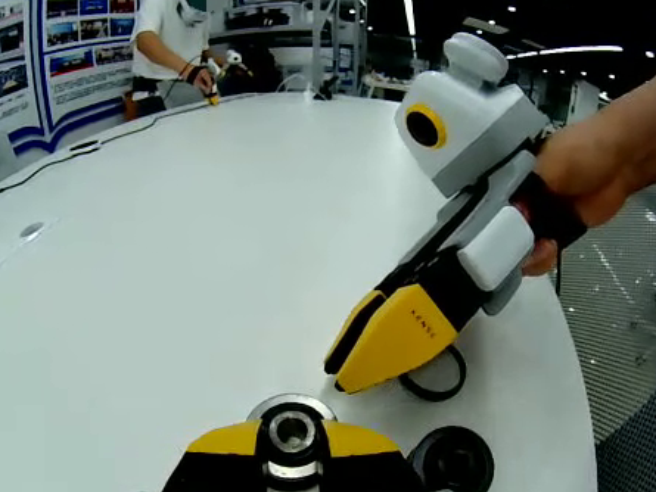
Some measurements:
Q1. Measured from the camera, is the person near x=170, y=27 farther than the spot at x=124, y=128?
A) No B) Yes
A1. B)

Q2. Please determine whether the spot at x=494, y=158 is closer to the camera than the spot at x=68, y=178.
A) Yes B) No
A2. A)

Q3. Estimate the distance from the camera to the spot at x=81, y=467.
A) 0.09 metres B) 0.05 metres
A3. A)

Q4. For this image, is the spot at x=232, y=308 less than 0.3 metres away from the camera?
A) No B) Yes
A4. B)

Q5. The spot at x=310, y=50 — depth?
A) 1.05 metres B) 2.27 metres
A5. B)

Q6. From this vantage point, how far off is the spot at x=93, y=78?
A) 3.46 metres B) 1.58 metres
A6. B)

